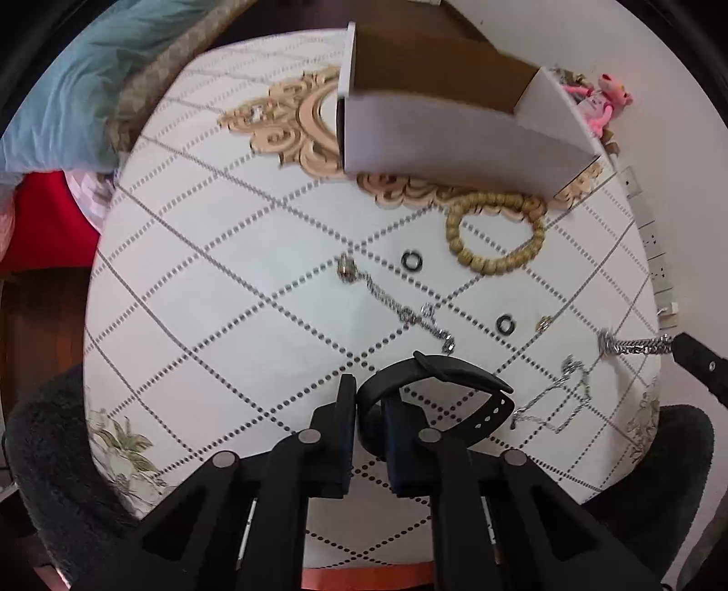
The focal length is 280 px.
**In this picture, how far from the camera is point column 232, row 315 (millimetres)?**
Roughly 157 mm

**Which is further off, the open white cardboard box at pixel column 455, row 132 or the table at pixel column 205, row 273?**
The table

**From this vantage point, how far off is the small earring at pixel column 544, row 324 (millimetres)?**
Roughly 169 mm

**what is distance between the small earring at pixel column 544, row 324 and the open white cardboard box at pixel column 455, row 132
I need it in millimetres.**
Roughly 141 mm

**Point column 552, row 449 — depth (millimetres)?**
Roughly 152 mm

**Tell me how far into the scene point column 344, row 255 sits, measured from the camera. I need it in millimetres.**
Roughly 169 mm

